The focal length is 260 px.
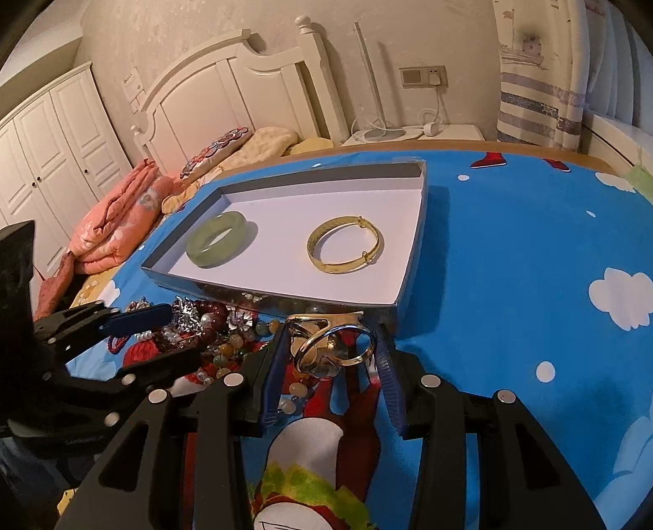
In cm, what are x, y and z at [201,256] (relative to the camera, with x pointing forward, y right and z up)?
(25.0, -13.2, 0.9)

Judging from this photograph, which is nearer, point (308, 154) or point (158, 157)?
point (308, 154)

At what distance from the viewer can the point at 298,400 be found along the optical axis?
13.2 cm

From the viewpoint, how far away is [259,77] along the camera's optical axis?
892mm

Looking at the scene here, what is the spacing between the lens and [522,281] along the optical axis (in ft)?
0.45

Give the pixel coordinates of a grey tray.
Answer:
(407, 260)

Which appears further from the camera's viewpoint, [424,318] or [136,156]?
[136,156]

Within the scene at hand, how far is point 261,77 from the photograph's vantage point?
88.8 cm

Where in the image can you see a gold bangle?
(344, 250)

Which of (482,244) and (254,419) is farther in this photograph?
(482,244)

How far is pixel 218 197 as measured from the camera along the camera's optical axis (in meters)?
0.35

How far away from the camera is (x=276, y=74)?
0.86 metres

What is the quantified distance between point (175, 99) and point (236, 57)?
529 mm

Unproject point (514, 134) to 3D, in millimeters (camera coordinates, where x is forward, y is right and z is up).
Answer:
(489, 503, 354)

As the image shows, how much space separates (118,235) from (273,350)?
3.711ft

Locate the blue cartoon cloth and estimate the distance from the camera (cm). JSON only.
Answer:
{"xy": [518, 252], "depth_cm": 15.5}

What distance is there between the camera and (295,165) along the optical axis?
377 mm

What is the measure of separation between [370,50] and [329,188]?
86.1cm

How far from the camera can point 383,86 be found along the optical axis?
32.10 inches

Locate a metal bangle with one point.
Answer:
(334, 346)

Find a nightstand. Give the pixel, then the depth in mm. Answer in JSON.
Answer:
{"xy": [413, 133], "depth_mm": 806}

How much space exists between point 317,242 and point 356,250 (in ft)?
0.13

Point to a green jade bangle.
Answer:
(218, 239)
